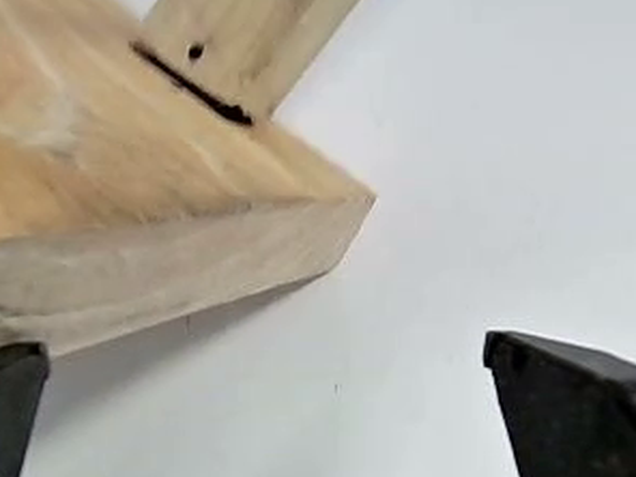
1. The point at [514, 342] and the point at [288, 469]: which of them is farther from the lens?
The point at [288, 469]
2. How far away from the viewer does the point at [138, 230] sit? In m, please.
0.104 meters
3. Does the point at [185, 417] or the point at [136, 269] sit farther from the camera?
The point at [185, 417]
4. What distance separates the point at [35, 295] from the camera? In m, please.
0.091 meters
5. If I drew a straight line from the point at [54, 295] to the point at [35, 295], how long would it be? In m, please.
0.004 meters
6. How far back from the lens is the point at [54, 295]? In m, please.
0.095 meters
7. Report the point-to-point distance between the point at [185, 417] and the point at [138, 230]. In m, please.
0.096 meters
